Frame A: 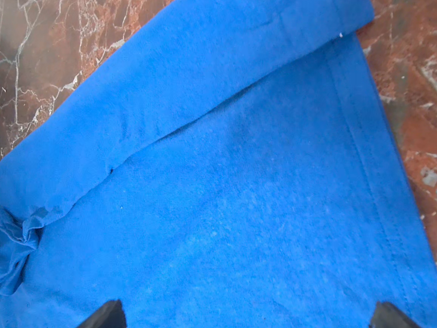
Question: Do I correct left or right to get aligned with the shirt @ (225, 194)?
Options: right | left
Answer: left

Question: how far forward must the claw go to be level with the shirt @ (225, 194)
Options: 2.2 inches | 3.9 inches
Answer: 3.9 inches

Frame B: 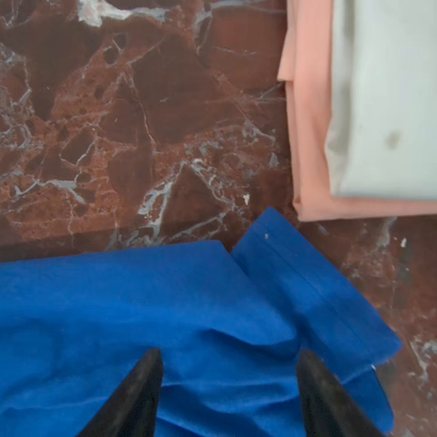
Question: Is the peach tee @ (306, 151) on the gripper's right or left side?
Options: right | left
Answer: right

